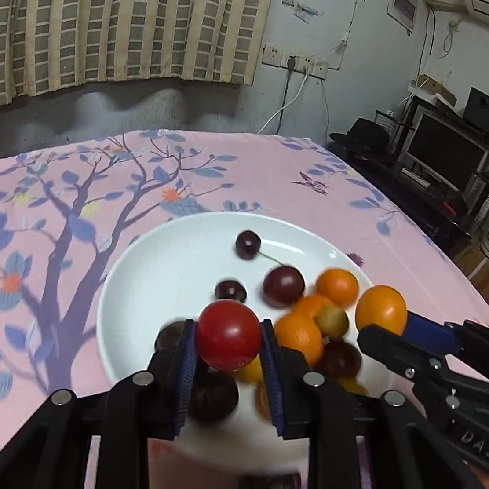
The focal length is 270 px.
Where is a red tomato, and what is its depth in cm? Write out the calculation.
Pixel: (228, 334)
Endpoints: (197, 335), (260, 335)
Size in pixels = 260 - 197 = 63 px
Physical size: about 2.6 cm
Depth = focal length * physical size / size in pixels = 270 * 2.6 / 63 = 11.1 cm
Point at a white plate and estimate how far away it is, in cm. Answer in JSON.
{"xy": [160, 262], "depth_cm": 25.2}
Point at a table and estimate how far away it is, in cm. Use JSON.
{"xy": [11, 245], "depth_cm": 24.0}
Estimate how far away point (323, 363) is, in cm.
18.0
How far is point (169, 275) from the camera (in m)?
0.250
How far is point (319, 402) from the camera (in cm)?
6.7
